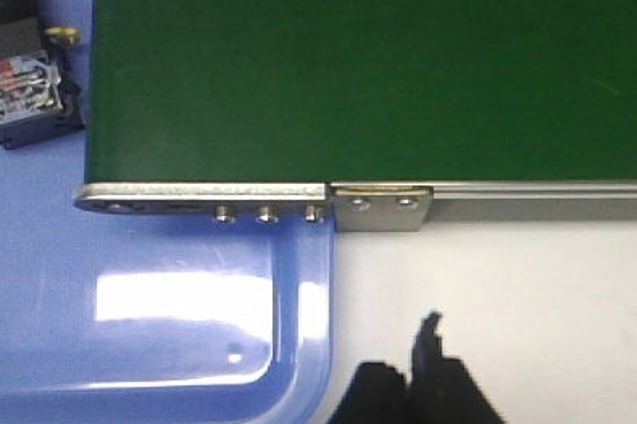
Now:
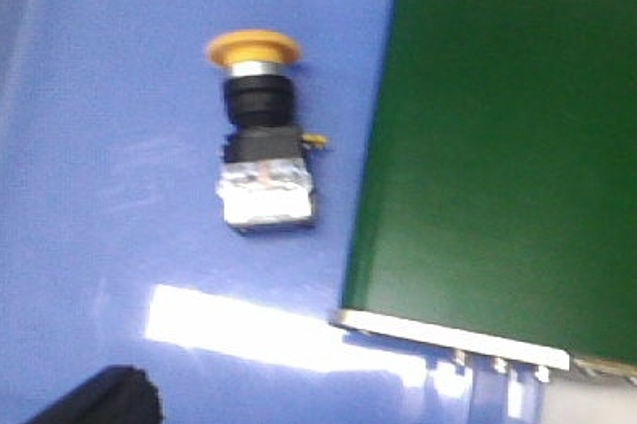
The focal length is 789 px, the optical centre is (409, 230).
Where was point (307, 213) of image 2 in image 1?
[58, 107]
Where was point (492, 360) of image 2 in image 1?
[258, 209]
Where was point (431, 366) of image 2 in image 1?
[224, 248]
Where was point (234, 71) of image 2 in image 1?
out of view
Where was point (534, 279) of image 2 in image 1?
[285, 122]
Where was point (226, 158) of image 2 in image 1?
out of view
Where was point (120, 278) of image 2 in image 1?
out of view
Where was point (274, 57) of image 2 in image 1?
out of view
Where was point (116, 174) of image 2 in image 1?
out of view
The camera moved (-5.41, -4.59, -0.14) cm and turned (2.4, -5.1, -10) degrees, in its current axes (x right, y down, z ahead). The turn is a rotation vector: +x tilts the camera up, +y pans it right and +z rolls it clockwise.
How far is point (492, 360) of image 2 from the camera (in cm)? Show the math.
Same point in image 1: (258, 209)
Lens distortion: small
With the camera's turn undone = (258, 209) rotated by (-2.4, 5.1, 10) degrees = (333, 222)
Shift in x = 333 − 492 = -159 px
Pixels from centre = 333 − 409 = -76 px
Depth = (focal length × move right − pixels from centre × move ahead) ÷ shift = (789 × (-5.41) − (-76) × (-0.14)) ÷ (-159) = (-4268.49 − 10.64) ÷ (-159) = -4279.13 ÷ (-159) = 26.9 cm
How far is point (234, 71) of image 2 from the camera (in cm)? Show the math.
Same point in image 1: out of view, so can't triangulate
Estimated depth ≈ 31.6 cm
